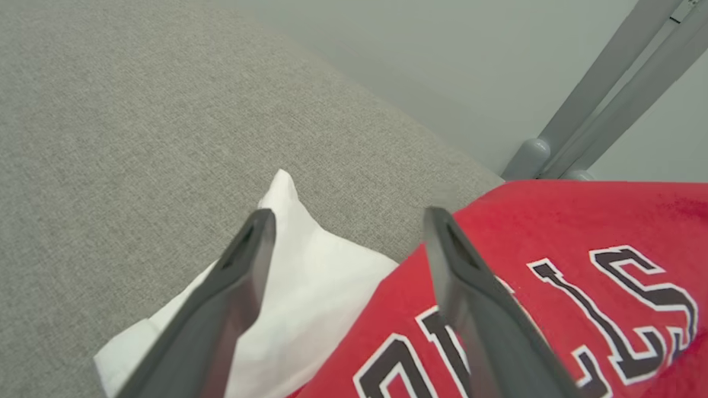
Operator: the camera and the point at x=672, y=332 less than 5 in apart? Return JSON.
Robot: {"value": false}
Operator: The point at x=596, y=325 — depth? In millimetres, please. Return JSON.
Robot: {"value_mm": 162}
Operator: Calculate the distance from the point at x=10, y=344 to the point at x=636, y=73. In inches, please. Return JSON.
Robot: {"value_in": 22.3}
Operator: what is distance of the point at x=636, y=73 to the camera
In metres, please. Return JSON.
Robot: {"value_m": 0.417}
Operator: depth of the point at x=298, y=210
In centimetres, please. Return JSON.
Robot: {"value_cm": 20.5}
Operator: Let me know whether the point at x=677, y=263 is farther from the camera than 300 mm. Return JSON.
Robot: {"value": false}
